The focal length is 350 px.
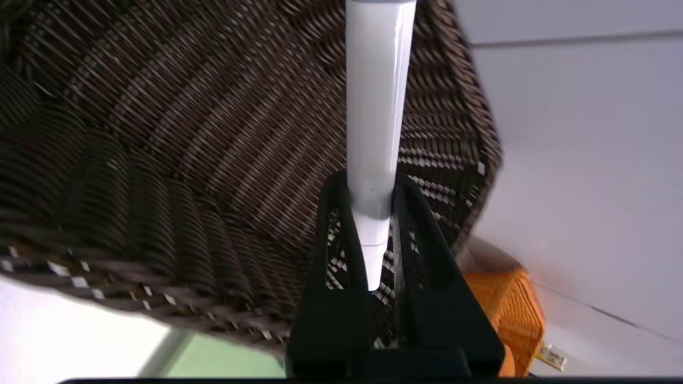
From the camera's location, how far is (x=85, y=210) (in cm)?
12.1

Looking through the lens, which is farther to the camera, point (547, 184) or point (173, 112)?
point (547, 184)

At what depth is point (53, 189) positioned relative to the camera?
0.117 meters

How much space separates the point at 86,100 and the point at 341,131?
0.167 m

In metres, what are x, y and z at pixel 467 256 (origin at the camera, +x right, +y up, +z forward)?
(0.193, -0.101, 0.514)

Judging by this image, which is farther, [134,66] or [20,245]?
[134,66]

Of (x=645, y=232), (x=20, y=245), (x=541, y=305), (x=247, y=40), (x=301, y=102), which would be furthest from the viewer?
(x=541, y=305)

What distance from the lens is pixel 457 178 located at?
280 mm

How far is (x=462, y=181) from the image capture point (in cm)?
27.7

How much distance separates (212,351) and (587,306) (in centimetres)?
46.8

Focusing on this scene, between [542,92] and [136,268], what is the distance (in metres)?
0.242

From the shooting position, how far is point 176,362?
0.242 m

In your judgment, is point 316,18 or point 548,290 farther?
point 548,290

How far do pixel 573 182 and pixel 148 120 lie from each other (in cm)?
30.5

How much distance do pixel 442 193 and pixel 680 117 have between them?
14.6 centimetres

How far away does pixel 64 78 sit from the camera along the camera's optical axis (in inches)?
6.21

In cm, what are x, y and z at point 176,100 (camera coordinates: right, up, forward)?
(-9.0, 5.0, 19.1)

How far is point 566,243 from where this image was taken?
0.350 metres

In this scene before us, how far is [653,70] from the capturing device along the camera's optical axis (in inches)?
6.94

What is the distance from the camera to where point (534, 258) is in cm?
41.6

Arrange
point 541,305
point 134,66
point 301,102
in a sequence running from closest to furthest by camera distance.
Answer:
point 134,66 < point 301,102 < point 541,305

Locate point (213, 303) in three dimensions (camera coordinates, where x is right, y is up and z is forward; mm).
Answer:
(-51, -47, 140)
